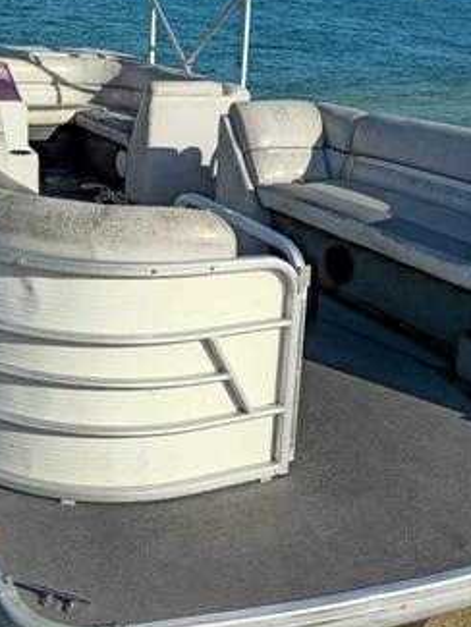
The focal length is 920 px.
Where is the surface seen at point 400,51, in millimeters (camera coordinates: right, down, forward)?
(5515, -8725, 30117)

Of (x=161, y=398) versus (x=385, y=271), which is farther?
(x=385, y=271)

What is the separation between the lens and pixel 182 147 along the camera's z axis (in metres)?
6.39

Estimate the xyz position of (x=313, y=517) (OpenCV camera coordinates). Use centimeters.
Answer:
(24, 64, 308)

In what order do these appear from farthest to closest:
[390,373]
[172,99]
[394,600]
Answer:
[172,99] → [390,373] → [394,600]

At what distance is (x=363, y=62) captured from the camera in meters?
25.7

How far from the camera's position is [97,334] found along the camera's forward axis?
2765mm

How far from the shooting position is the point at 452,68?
26.4 metres

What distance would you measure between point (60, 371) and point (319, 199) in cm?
243

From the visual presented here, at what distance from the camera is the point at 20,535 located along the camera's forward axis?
2803 millimetres

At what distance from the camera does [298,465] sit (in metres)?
3.36

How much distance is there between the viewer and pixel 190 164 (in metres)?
6.45

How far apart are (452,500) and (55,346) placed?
1.45 meters

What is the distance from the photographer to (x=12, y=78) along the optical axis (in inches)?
281

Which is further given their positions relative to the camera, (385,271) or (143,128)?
(143,128)

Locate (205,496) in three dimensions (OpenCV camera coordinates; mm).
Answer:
(-99, 577, 3090)

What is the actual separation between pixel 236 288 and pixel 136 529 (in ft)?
2.55

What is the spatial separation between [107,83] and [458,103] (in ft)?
42.9

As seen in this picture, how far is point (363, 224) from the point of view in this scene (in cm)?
451

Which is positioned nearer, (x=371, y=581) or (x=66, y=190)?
(x=371, y=581)

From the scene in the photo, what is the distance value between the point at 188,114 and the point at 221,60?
17.0 m

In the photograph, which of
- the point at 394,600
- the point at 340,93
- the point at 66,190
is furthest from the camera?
the point at 340,93

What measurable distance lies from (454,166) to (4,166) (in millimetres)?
2419
